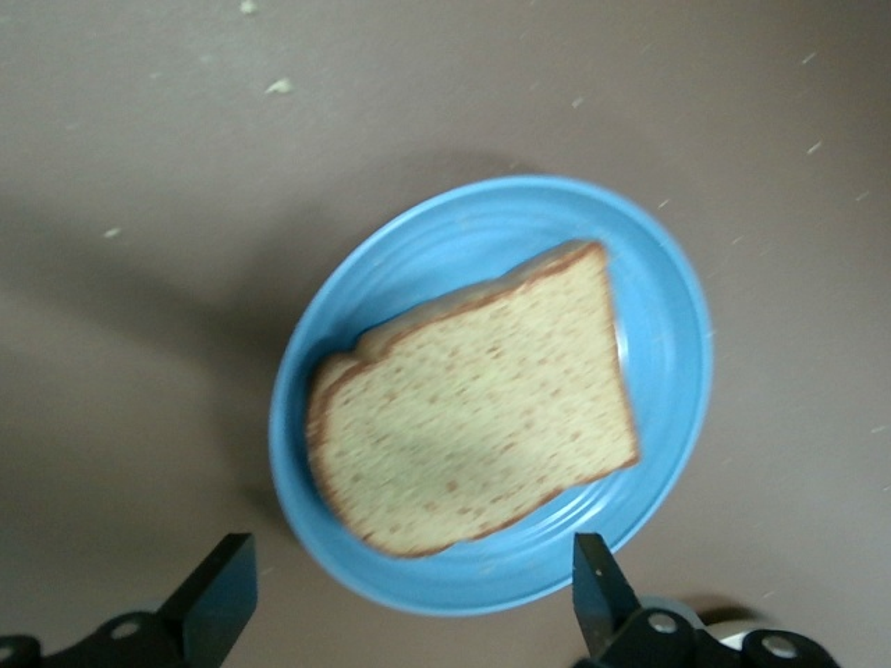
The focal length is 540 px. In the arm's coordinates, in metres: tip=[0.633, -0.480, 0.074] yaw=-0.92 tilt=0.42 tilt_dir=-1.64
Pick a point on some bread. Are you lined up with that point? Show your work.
Bread: pixel (474, 404)
Where the gripper would land: (378, 450)
Offset right in the image ~ 0.041 m
Offset up in the image ~ 0.013 m
Image right, in the arm's axes = (cos(yaw), sin(yaw)) = (cos(-0.92), sin(-0.92)) = (0.606, -0.796)
Image up, in the arm's axes = (-sin(yaw), cos(yaw)) = (0.796, 0.606)
Move = offset right * image right + offset up * image up = 0.041 * (0.606, -0.796) + 0.013 * (0.796, 0.606) = (0.035, -0.025) m
New position = tip + move = (0.633, -0.480) + (0.035, -0.025) = (0.668, -0.505) m
Length of the move = sqrt(0.035**2 + (-0.025)**2) = 0.043 m
Lined up (within 0.02 m)? 0.043 >= 0.02, so no
